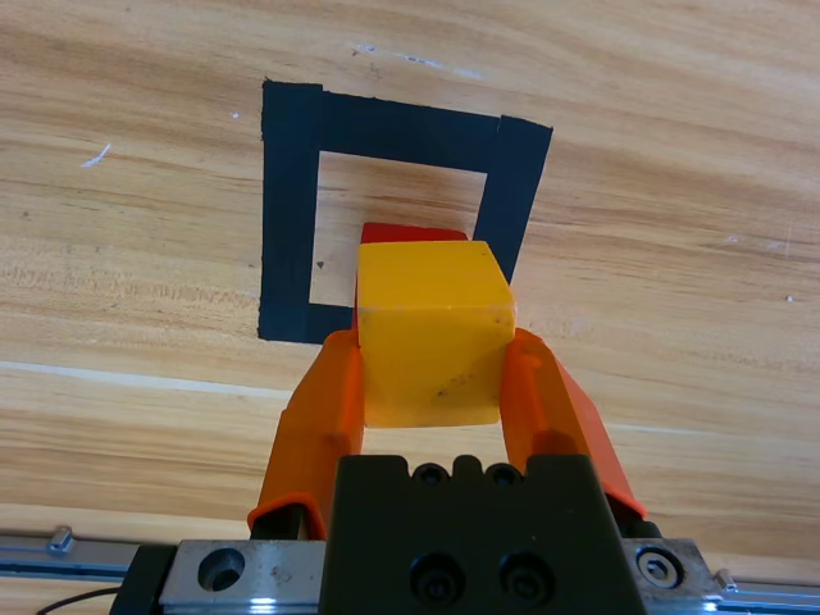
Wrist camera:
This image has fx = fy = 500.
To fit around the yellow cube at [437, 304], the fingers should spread 4.0 centimeters.
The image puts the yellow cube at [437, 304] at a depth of 12.8 centimeters.
